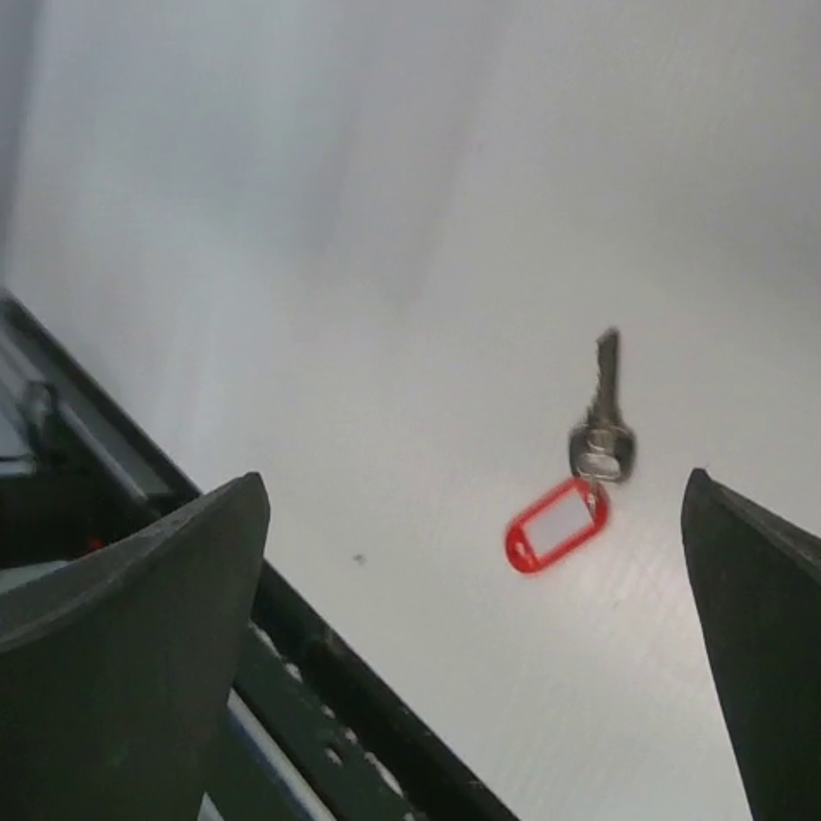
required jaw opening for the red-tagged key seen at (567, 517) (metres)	0.022
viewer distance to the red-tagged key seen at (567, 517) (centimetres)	26.8
